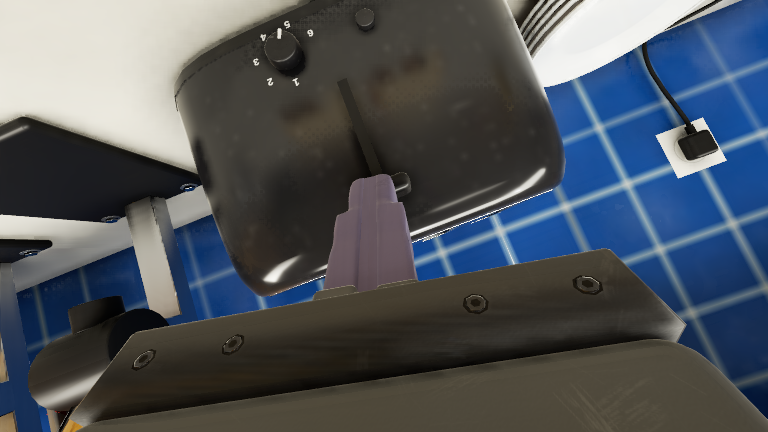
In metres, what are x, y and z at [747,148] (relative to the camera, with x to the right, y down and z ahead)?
(0.582, -0.108, 0.484)

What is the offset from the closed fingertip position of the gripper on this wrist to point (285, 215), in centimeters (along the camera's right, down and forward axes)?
(-6.2, 1.1, 5.3)

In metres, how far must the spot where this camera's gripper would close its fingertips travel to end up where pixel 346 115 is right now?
0.08

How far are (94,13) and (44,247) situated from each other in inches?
16.87

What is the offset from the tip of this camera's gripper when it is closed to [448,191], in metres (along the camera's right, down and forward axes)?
(0.047, -0.005, 0.045)

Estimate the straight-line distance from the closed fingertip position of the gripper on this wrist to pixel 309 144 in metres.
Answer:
0.08

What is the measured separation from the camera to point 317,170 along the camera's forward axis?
0.670ft

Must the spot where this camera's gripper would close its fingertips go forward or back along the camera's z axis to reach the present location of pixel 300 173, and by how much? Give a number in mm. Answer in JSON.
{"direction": "forward", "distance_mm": 53}

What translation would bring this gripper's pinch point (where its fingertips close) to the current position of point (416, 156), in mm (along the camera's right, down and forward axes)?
(26, -28, 46)

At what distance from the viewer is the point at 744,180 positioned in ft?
1.57

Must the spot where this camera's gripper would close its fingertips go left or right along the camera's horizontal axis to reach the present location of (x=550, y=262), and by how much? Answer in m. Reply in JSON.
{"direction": "right", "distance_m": 0.039}

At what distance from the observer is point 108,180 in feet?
1.07

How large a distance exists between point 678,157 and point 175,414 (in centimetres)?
69.2

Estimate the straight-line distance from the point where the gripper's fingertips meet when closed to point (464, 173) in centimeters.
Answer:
7.4

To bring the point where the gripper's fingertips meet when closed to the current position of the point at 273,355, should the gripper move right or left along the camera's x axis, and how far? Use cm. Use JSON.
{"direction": "left", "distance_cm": 1.7}

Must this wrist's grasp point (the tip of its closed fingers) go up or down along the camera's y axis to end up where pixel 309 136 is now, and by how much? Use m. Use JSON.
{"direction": "up", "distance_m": 0.043}

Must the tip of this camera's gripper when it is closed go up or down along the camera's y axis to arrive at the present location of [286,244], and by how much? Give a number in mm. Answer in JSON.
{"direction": "down", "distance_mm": 31}

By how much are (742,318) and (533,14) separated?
1.827 feet

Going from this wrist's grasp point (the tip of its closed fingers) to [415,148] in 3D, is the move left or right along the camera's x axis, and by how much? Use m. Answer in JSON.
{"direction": "right", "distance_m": 0.025}

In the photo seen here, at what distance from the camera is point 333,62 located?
209 mm
